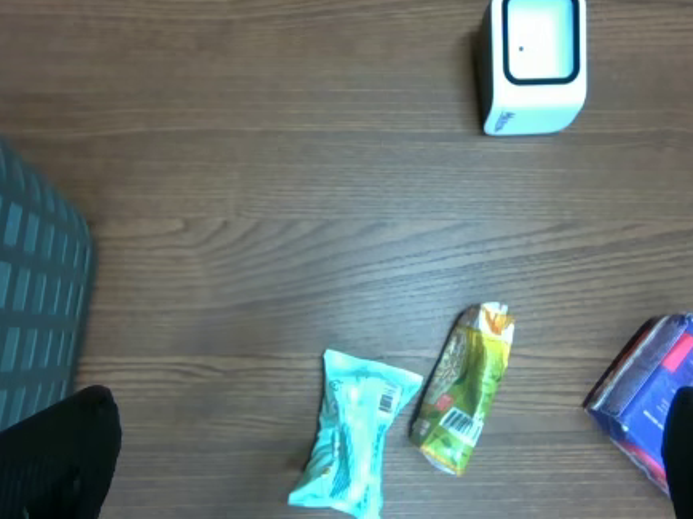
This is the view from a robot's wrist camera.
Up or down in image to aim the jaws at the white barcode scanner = up
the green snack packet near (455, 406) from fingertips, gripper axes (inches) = right by 2.3, down by 9.2, forward by 9.5
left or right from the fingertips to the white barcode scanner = right
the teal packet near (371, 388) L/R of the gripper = left
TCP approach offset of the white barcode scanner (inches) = 16.7
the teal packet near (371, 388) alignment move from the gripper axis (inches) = left by 0.4, down by 9.2
